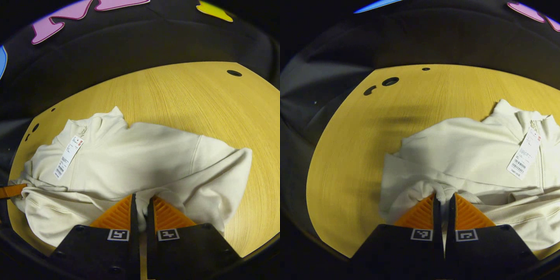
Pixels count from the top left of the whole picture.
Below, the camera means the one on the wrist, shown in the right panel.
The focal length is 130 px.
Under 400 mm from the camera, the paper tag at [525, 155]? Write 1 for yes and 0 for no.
1
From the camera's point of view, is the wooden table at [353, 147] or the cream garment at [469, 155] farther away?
The wooden table
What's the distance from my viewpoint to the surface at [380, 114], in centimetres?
Approximately 27.1 cm
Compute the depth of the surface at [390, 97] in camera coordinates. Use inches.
Approximately 11.7 in
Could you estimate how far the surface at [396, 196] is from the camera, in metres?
Approximately 0.149 m
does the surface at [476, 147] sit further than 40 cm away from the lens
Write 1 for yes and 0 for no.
0
